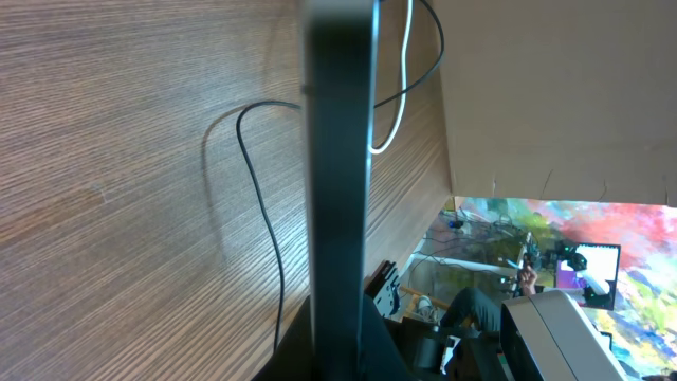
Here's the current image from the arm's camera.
Input: Looking at this photo, is the point at (x=63, y=22) farther from the camera than the point at (x=557, y=229)? Return a boolean.
Output: False
Input: Looking at this photo, is the point at (x=72, y=332) farther from the camera than the point at (x=606, y=105)? Return a boolean.
Output: False
Input: Looking at this photo, is the point at (x=419, y=326) farther from the camera than the point at (x=32, y=265)? Return a boolean.
Output: True
Input: From the viewpoint of this shot, is the point at (x=435, y=258) under 110 cm away? Return a boolean.
Output: False
Input: Based on this photo, what's the distance between the point at (x=72, y=332) and the point at (x=606, y=105)? A rough figure will do.
Output: 87 cm
Input: The point at (x=435, y=258) is how far from the point at (x=63, y=22)? A rough figure will do.
Output: 233 cm
Input: how far the point at (x=32, y=265) from the point at (x=419, y=326)
A rough figure will do.
Output: 44 cm
